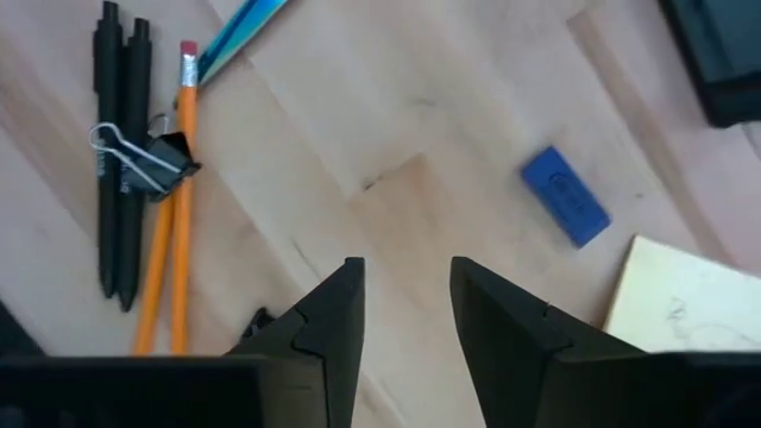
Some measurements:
Q: Rotate the picture so its right edge becomes the top. Is the binder clip now above or below the blue eraser?
A: below B: above
A: A
Q: After mirroring the image left-to-right, would the binder clip sit to the right or left of the blue eraser?
A: left B: right
A: B
